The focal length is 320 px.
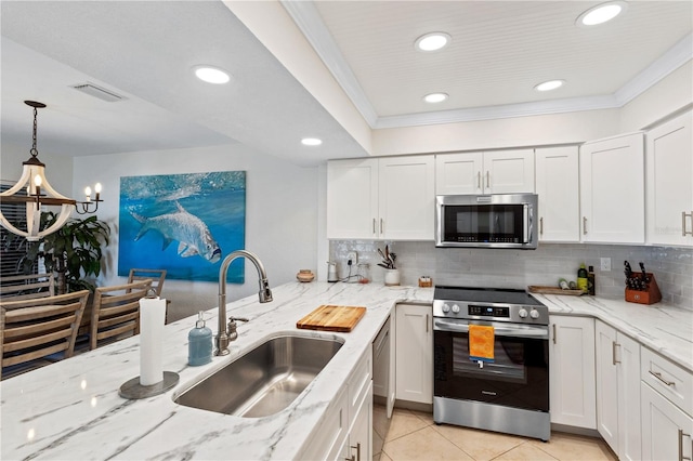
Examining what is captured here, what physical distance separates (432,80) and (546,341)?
1949 mm

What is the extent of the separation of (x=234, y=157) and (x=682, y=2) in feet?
12.0

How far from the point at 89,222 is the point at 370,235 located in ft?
12.0

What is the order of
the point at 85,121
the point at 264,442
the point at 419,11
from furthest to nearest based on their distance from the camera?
the point at 85,121, the point at 419,11, the point at 264,442

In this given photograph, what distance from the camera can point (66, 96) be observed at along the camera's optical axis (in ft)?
8.34

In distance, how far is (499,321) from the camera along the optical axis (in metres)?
2.28

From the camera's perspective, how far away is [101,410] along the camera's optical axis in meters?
0.94

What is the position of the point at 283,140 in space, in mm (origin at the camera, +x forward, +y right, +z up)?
(2461, -485, 693)

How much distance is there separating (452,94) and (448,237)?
43.6 inches

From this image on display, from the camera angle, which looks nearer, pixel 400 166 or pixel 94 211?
pixel 400 166

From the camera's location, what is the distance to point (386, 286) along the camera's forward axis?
3023 millimetres

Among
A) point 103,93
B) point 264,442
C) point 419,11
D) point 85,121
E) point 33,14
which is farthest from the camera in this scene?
point 85,121

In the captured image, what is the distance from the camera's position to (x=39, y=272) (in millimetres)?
4289

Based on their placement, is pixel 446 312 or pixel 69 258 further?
pixel 69 258

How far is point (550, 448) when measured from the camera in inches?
85.2

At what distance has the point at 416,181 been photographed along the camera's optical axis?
2855 millimetres

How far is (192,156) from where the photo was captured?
13.0 feet

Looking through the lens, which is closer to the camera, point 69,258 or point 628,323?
point 628,323

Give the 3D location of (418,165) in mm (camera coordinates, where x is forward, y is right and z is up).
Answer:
(2854, 640, 582)

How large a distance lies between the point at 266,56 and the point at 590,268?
2915 mm

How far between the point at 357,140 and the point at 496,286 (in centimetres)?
178

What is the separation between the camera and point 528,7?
4.87ft

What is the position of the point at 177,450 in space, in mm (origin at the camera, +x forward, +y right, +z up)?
(767, -405, -526)
